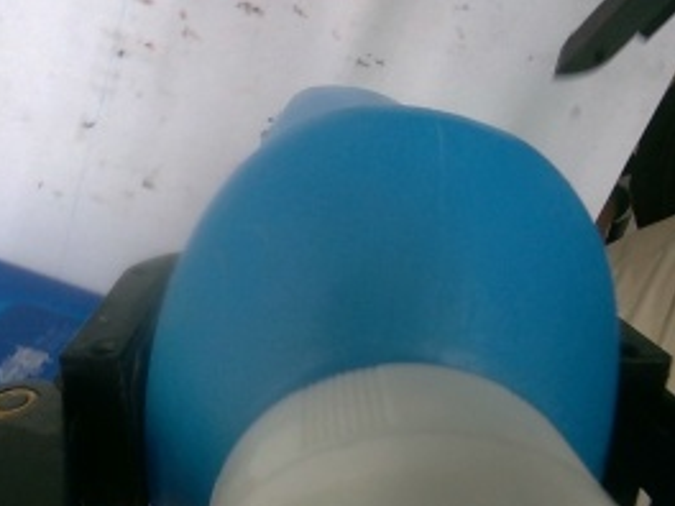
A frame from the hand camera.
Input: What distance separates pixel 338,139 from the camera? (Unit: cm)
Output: 7.5 cm.
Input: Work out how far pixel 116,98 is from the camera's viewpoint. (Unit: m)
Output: 0.317 m.
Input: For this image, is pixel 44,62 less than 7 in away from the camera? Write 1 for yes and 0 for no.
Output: 0
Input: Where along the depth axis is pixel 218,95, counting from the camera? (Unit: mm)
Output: 319 mm.
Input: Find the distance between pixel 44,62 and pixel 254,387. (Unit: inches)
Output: 12.6 in.
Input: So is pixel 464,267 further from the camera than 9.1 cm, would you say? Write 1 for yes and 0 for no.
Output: 0
